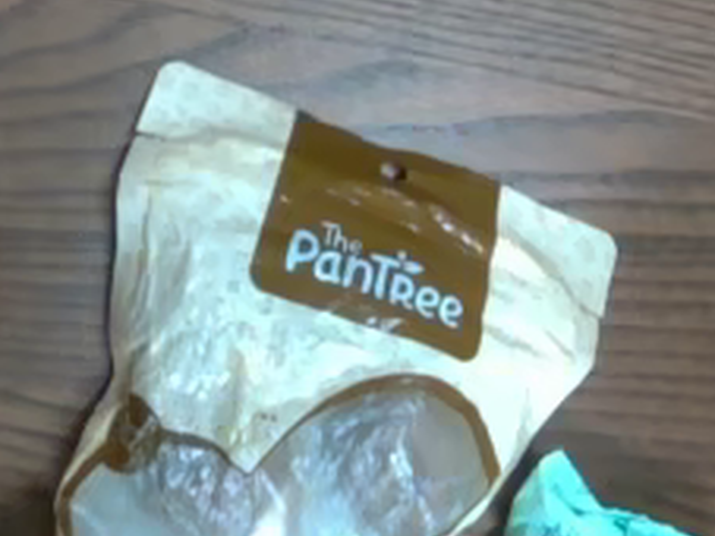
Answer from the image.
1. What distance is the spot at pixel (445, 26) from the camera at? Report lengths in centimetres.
33.0 cm from the camera.
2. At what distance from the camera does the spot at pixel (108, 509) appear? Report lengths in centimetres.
About 28.1 cm.
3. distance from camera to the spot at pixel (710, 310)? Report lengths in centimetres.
Somewhere near 35.0 cm.
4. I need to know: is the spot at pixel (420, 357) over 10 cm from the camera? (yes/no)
yes
